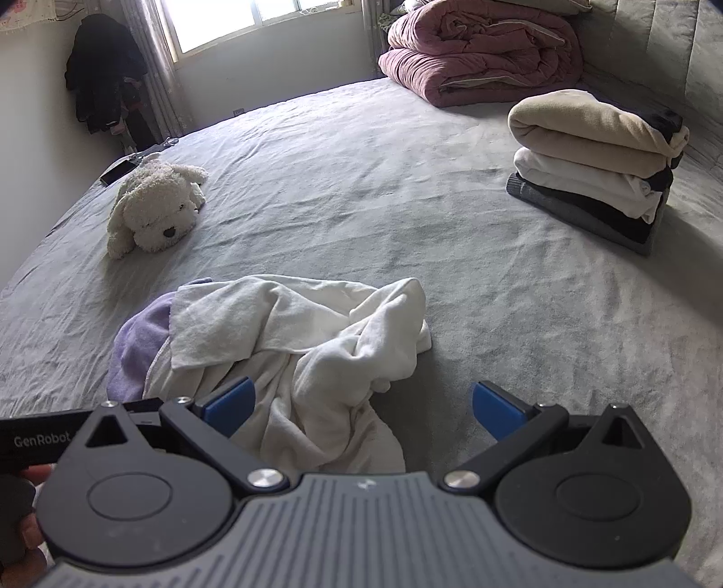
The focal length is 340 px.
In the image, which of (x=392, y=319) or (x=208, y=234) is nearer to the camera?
(x=392, y=319)

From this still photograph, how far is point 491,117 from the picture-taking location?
25.21 inches

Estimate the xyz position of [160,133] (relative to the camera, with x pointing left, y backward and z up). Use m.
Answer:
(1.582, -2.027, 1.293)

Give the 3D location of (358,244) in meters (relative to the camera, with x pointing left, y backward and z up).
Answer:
(0.006, -0.369, 0.061)

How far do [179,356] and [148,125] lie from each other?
2737 mm

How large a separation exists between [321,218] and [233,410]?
1.160ft

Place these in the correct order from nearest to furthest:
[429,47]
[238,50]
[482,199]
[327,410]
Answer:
[327,410]
[482,199]
[429,47]
[238,50]

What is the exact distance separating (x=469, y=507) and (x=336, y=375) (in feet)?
0.464

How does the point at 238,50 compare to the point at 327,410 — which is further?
the point at 238,50

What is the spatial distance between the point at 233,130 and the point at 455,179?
3.115ft

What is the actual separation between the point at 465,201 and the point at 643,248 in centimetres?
22.7

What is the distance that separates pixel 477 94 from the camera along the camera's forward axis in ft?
2.369

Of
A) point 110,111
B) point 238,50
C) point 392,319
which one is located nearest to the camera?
point 392,319

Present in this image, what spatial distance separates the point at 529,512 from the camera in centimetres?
4.4

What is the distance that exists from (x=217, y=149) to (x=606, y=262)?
988 millimetres

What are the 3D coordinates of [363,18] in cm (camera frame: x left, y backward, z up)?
(-0.2, -164.1, 185.9)

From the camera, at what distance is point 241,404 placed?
11.7 centimetres

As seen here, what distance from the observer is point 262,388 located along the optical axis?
20.6cm

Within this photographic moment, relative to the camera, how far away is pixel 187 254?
0.439m

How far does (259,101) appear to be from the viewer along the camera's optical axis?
2.101 meters

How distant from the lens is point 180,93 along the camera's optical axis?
1.899 m

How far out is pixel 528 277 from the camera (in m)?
0.287

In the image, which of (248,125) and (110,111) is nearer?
(248,125)
